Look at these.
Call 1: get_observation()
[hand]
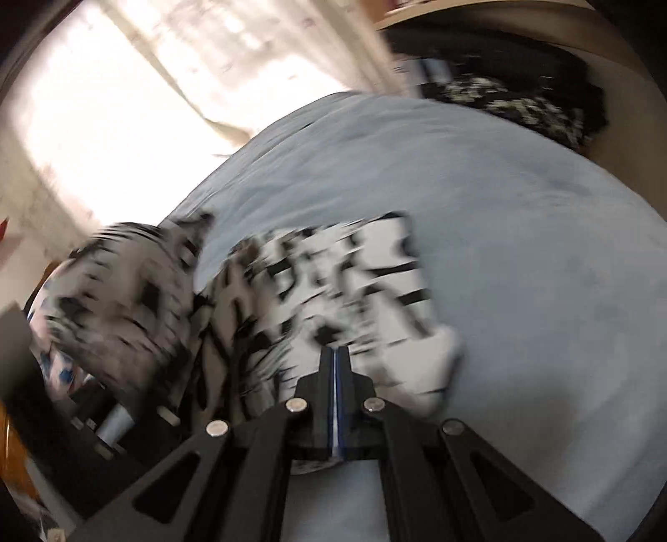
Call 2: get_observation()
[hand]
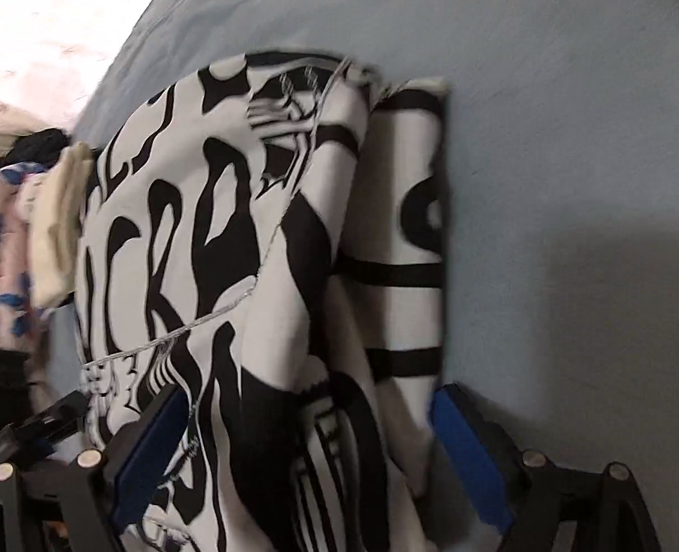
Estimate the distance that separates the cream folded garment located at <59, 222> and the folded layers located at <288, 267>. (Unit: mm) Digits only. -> 588
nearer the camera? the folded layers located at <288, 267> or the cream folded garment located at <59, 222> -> folded layers
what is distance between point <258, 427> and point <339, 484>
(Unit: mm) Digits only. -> 32
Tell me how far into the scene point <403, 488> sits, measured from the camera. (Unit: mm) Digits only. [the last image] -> 97
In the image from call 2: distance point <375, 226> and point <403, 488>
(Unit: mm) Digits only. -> 90
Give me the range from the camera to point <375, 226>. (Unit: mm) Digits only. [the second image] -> 121
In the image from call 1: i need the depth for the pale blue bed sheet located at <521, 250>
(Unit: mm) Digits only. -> 185
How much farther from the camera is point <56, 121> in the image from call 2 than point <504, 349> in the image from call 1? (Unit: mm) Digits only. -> 806
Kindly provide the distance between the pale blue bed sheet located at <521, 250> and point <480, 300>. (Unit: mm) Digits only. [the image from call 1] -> 66
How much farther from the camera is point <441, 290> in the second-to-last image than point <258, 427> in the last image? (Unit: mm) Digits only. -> 119
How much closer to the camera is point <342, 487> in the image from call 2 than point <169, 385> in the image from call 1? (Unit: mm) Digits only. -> 33
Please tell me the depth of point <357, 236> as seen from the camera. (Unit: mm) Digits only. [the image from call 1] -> 289
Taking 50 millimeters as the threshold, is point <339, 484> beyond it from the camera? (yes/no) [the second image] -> Yes.
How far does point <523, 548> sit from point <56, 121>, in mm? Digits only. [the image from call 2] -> 1645
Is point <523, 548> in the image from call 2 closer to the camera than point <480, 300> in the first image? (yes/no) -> Yes.
